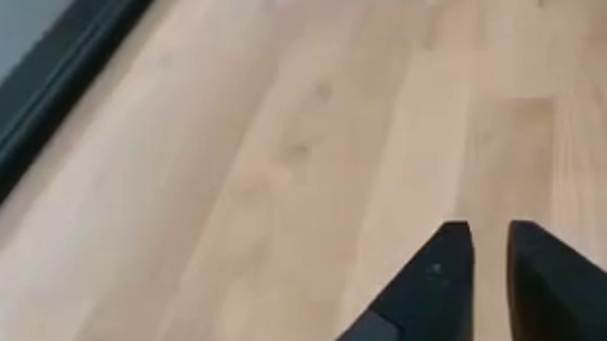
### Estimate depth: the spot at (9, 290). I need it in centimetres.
41.6 cm

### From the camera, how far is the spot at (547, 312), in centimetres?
7.8 cm

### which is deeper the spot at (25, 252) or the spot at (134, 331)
the spot at (25, 252)

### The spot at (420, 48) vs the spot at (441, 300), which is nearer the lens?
the spot at (441, 300)

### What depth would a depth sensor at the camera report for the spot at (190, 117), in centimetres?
47.1 cm

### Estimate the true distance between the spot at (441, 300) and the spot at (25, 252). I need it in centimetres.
40.0 cm

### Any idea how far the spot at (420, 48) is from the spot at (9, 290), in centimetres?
28.1 cm

